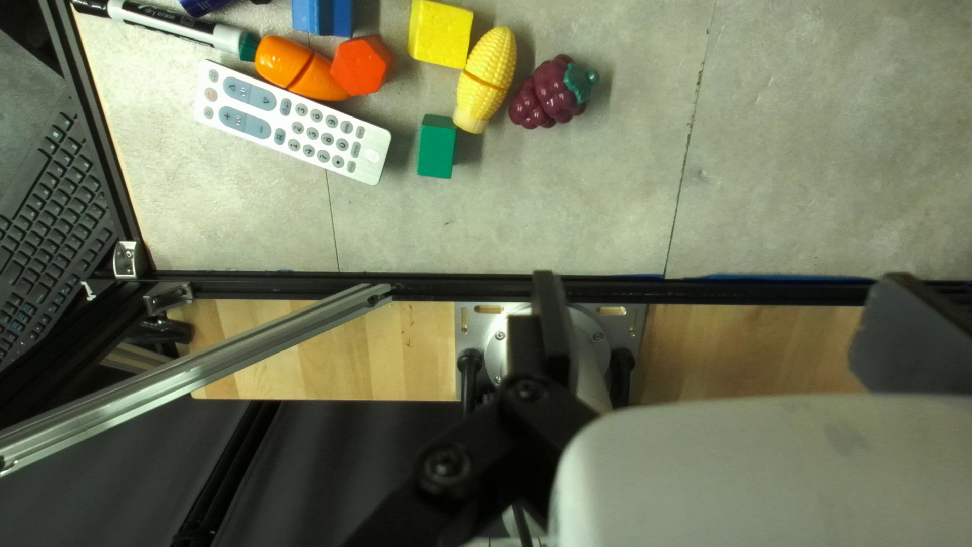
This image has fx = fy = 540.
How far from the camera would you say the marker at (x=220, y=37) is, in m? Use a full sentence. The marker at (x=220, y=37) sits 0.396 m from the camera.
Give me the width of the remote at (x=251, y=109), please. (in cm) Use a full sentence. The width of the remote at (x=251, y=109) is 4.7 cm.
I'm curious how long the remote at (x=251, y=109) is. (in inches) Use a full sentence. Lengthwise, the remote at (x=251, y=109) comes in at around 5.9 in.
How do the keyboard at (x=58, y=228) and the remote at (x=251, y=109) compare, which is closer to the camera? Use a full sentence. In the depth comparison of the keyboard at (x=58, y=228) and the remote at (x=251, y=109), the closer one is the remote.
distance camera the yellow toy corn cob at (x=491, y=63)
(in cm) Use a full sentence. The camera is separated from the yellow toy corn cob at (x=491, y=63) by 39.0 cm.
